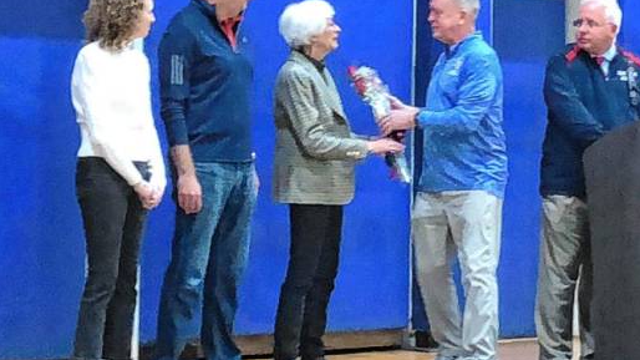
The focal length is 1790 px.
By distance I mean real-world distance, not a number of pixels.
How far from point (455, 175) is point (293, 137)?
0.71 metres

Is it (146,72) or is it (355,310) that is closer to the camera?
(146,72)

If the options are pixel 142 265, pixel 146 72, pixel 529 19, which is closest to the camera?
pixel 146 72

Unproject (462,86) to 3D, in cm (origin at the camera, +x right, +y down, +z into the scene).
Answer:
(60, -40, 756)

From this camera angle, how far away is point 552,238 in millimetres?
8064

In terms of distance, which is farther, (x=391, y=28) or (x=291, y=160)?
(x=391, y=28)

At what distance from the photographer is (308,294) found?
25.9 ft

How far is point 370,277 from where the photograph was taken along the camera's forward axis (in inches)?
360

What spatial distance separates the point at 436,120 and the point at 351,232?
1.66m

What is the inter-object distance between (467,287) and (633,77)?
1.26 metres

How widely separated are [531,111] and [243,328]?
2.22 m

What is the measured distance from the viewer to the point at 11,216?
8.09 m

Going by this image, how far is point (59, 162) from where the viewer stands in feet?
26.8

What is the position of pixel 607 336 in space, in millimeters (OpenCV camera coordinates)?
(1239, 677, 7714)

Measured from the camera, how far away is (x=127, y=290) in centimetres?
706

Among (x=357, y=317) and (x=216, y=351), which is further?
(x=357, y=317)

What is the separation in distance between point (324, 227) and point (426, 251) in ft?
1.54

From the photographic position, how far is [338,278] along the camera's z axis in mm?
8984

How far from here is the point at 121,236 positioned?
273 inches

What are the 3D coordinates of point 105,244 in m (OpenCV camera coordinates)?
(-0.82, 0.25, 6.86)

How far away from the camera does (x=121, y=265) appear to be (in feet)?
23.0

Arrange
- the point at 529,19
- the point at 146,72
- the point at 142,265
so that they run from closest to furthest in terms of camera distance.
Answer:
1. the point at 146,72
2. the point at 142,265
3. the point at 529,19

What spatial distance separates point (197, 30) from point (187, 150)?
0.51 metres
